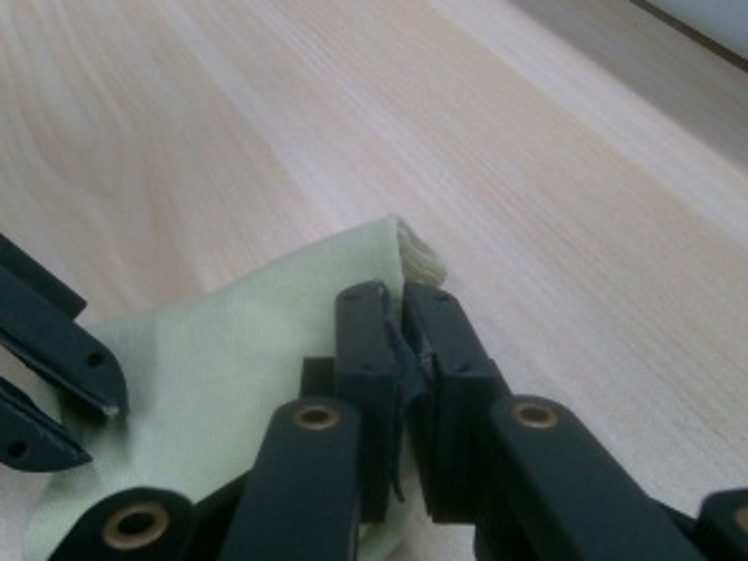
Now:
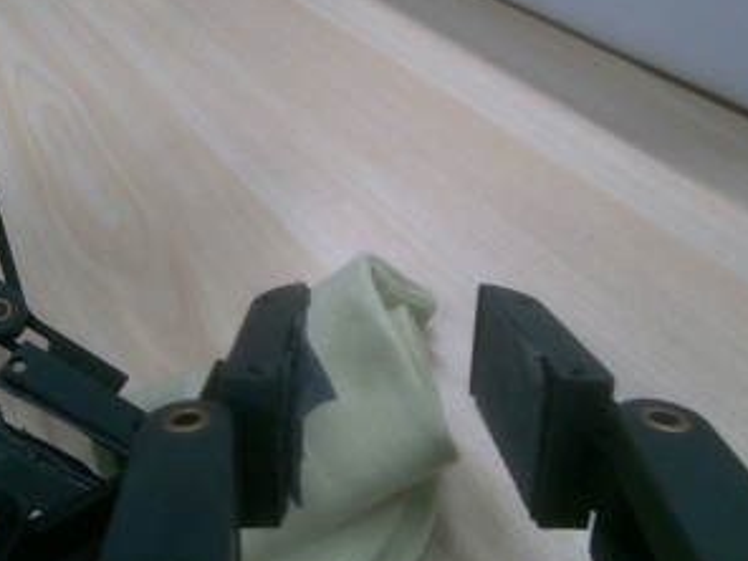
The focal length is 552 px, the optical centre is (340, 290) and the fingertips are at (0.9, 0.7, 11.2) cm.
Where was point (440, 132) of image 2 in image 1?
[459, 77]
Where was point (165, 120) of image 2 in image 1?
[152, 27]
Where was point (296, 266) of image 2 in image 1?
[288, 206]
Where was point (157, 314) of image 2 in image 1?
[126, 242]
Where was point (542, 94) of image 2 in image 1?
[573, 49]
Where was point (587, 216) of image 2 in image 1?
[612, 185]
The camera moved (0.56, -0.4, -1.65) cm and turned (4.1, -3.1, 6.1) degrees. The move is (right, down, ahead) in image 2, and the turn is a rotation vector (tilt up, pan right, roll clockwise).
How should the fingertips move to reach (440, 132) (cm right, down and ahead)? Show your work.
Same point in image 1: (459, 77)
Lens distortion: small
Without the rotation = (459, 77) rotated by (-4.1, 3.1, -6.1) degrees = (466, 106)
Parallax in x = 466 - 440 = 26 px
Pixels from centre = 466 - 340 = 126 px
Depth = (focal length · move right - pixels from centre · move ahead) / parallax = (552 · 0.56 - 126 · (-1.65)) / 26 = (309.12 - (-207.9)) / 26 = 517.02 / 26 = 19.9 cm
Right of the camera = (x - centre x) · depth / focal length = (440 - 340) · 19.9 / 552 = 3.6 cm
Down from the camera = (y - centre y) · depth / focal length = (132 - 290) · 19.9 / 552 = -5.7 cm
From the fingertips = (right, down, depth) - fingertips = (3.6, -5.7, 19.9) - (0.9, 0.7, 11.2) = (2.7, -6.4, 8.7) cm
If I closed now, would that point be between the fingertips? no
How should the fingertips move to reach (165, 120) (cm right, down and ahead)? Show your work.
Same point in image 1: (152, 27)
Lens distortion: small
Without the rotation = (152, 27) rotated by (-4.1, 3.1, -6.1) degrees = (166, 97)
Parallax in y = 97 - 120 = -23 px
Pixels from centre = 97 - 290 = -193 px
Depth = (focal length · move down - pixels from centre · move ahead) / parallax = (552 · (-0.4) - (-193) · (-1.65)) / (-23) = (-220.8 - 318.45) / (-23) = -539.25 / (-23) = 23.4 cm
Right of the camera = (x - centre x) · depth / focal length = (165 - 340) · 23.4 / 552 = -7.4 cm
Down from the camera = (y - centre y) · depth / focal length = (120 - 290) · 23.4 / 552 = -7.2 cm
From the fingertips = (right, down, depth) - fingertips = (-7.4, -7.2, 23.4) - (0.9, 0.7, 11.2) = (-8.3, -7.9, 12.2) cm
If I closed now, would that point be between the fingertips? no
